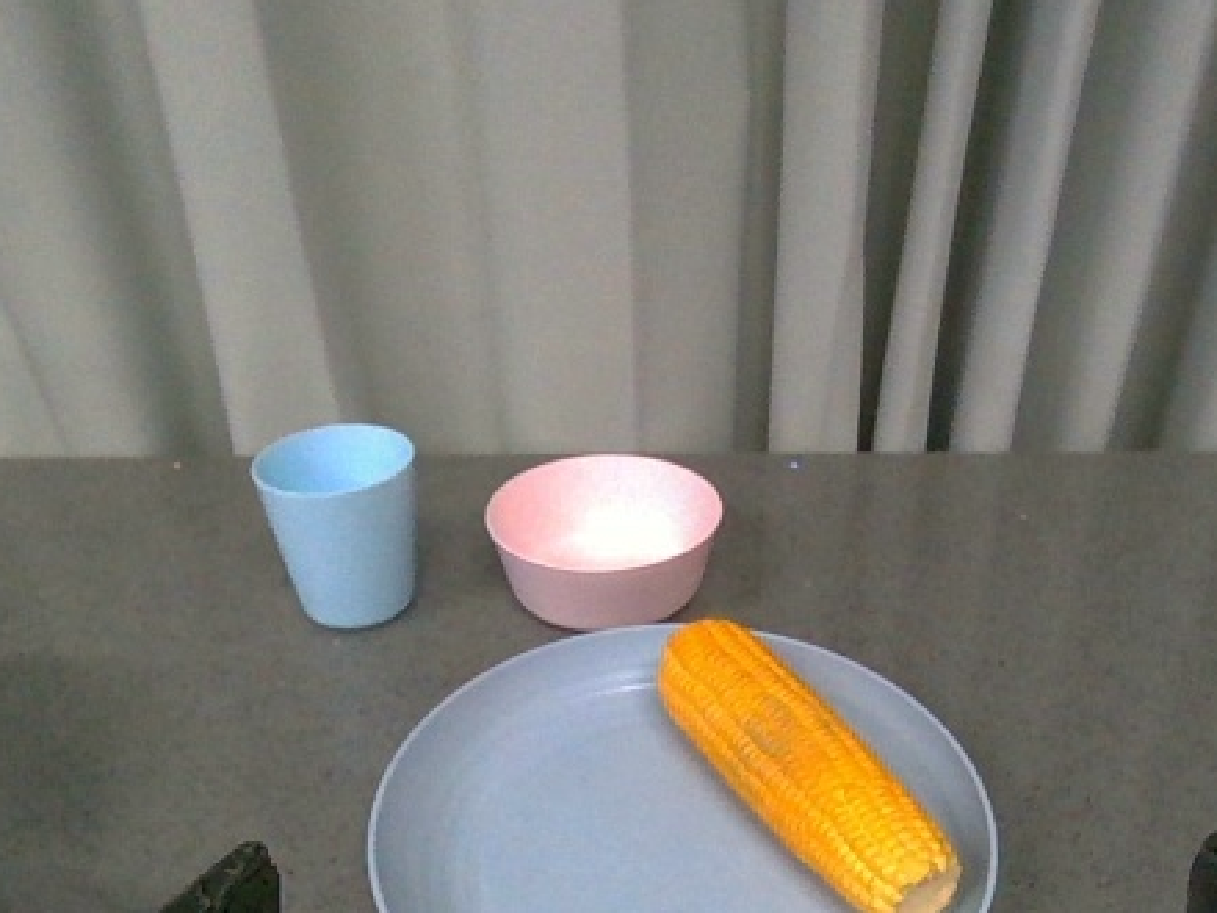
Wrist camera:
- To end up at the corn, should the light blue cup be nudged left or right?
- Right
- The corn remains still. In the picture, must the light blue cup travel down or up to get to it?
- Down
- Is the width of the corn over 10 centimetres? True or false?
- False
- Moving the pink bowl at x=604, y=538 so it sits at the corn: farther from the camera, or closer to the camera?
- Closer
- If the plate at x=579, y=886 marks the destination, how far should the light blue cup at x=336, y=554 travel left/right, up/down and forward/back as the camera sees it? In centimeters, please. A rough figure will do.
- Right 12 centimetres; down 13 centimetres; back 12 centimetres
- Compared to the light blue cup, does the pink bowl at x=604, y=538 lie to the left or the right in this wrist-camera image?
- Right
- Is the light blue cup narrow enough for the fingers, given they open to 3.2 centimetres? True or false?
- False
- To get to the plate at x=579, y=886, what vertical direction in the photo does the pink bowl at x=604, y=538 need to move in?
- Down
